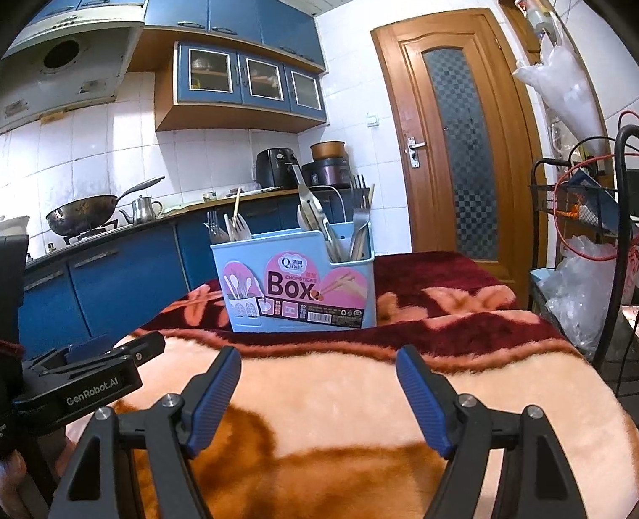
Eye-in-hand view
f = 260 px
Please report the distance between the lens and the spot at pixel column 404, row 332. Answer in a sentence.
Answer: Relative to the camera, the spot at pixel column 404, row 332 sits at a depth of 24.6 cm.
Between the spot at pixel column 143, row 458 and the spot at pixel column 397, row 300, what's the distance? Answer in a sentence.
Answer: The straight-line distance between the spot at pixel column 143, row 458 and the spot at pixel column 397, row 300 is 33.2 cm.
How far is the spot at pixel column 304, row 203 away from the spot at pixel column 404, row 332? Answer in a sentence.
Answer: The vector from the spot at pixel column 304, row 203 to the spot at pixel column 404, row 332 has a length of 18.8 cm.
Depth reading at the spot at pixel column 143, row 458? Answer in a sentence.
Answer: From the look of it, the spot at pixel column 143, row 458 is 10.9 cm from the camera.
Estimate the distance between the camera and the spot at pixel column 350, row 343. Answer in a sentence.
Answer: The spot at pixel column 350, row 343 lies at roughly 24.4 cm from the camera.
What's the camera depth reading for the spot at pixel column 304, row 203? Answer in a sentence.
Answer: The spot at pixel column 304, row 203 lies at roughly 31.0 cm from the camera.
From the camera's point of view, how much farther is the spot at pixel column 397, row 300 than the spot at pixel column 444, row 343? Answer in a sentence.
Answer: The camera's distance to the spot at pixel column 397, row 300 is greater than its distance to the spot at pixel column 444, row 343 by 11.8 cm.
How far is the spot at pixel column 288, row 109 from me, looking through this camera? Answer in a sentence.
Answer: From the viewpoint of this photo, the spot at pixel column 288, row 109 is 136.7 cm away.
